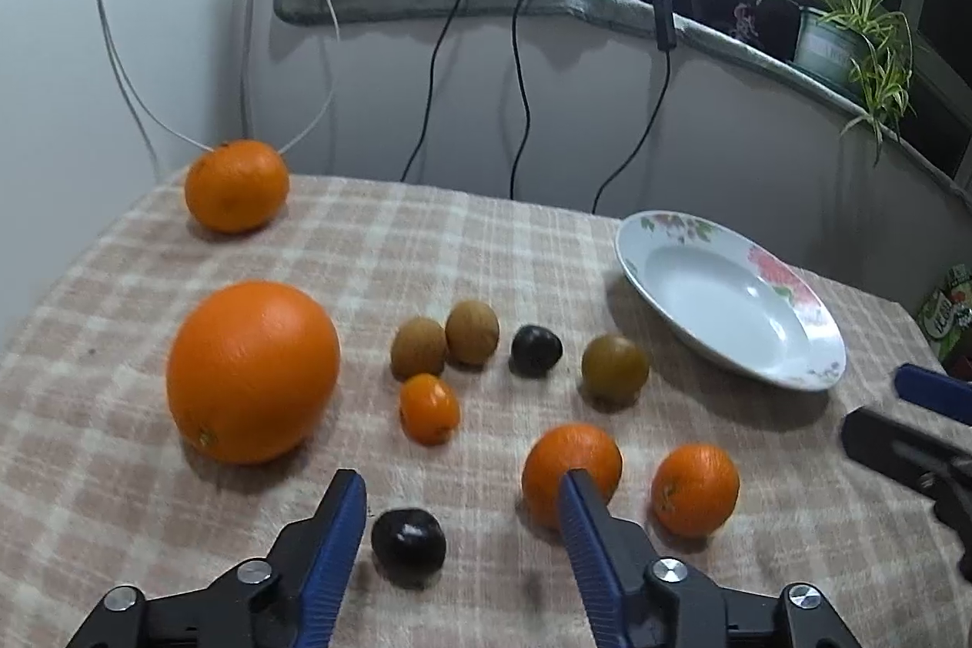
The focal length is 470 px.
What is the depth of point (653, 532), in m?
0.17
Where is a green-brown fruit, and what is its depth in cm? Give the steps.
Position in the image: (615, 362)
Opposite edges: (599, 398), (629, 339)
Size in the image = √((629 − 599)² + (398 − 339)²) = 66 px
Actual size ≈ 3.1 cm
Distance = focal length × actual size ÷ size in the image = 470 × 3.1 ÷ 66 = 22.1 cm
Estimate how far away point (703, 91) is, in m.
0.43
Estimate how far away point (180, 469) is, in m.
0.16
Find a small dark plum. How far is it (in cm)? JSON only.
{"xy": [405, 539], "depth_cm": 14.0}
